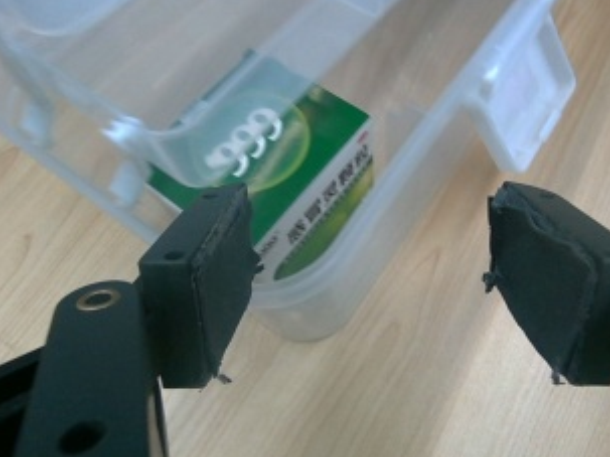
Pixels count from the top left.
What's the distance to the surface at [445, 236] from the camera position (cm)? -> 25cm
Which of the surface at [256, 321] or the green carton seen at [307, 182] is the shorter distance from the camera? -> the green carton seen at [307, 182]
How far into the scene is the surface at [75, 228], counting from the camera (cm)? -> 29cm
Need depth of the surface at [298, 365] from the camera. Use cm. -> 23cm
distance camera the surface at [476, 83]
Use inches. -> 7in
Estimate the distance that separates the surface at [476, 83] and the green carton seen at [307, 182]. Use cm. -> 8cm
